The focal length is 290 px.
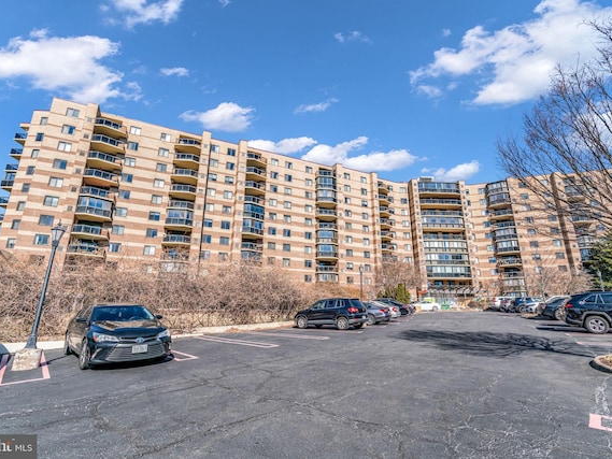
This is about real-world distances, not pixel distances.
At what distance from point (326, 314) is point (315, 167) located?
44.4 m

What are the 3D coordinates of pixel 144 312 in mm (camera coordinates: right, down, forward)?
(-4840, 2491, 8628)

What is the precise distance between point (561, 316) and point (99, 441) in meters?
25.2

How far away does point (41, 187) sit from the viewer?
1349 inches

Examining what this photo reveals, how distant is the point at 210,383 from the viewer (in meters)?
5.74

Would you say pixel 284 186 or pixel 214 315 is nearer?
pixel 214 315

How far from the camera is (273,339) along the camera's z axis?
1218 cm

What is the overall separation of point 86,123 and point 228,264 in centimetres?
3513

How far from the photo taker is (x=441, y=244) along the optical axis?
62.9 m

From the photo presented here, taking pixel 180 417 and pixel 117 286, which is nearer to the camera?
pixel 180 417

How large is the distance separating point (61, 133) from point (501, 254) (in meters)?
78.7

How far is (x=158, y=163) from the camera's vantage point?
4228 centimetres

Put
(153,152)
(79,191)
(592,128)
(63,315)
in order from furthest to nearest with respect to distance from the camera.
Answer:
(153,152) → (79,191) → (63,315) → (592,128)

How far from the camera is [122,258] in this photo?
1476cm

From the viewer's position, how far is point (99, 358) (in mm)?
6749

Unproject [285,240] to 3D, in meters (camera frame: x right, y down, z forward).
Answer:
(-3.47, 1.86, 49.13)

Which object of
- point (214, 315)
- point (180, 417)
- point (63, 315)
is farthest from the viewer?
point (214, 315)

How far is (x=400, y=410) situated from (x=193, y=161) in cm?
4526

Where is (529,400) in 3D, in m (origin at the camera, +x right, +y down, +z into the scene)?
(3.59, 2.74, 4.59)

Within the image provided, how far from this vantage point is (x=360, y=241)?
5610 cm

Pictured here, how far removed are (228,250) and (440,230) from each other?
46.7m

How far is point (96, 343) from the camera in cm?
678
